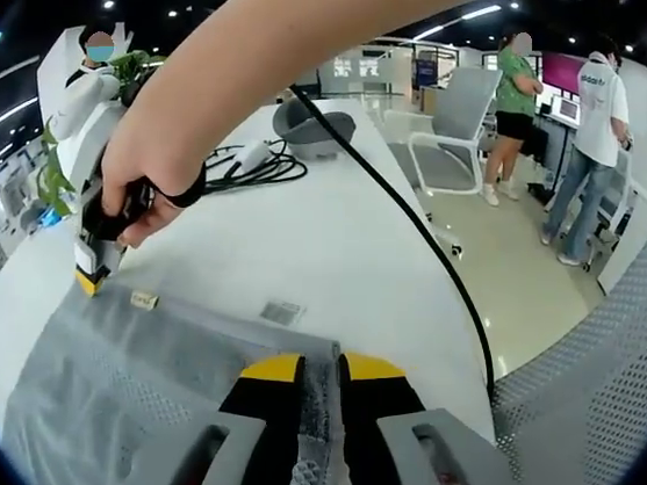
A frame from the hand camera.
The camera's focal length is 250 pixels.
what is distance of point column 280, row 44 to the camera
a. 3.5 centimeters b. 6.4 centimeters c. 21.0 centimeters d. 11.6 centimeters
b
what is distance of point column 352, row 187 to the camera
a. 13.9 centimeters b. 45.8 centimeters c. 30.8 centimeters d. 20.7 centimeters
c
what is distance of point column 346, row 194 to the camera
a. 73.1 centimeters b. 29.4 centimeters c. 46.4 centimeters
b
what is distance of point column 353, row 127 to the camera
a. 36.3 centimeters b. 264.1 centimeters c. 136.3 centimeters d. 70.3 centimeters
a
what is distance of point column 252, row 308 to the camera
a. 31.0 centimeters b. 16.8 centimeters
b
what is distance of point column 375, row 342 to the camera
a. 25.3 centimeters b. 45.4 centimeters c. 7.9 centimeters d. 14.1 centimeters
d
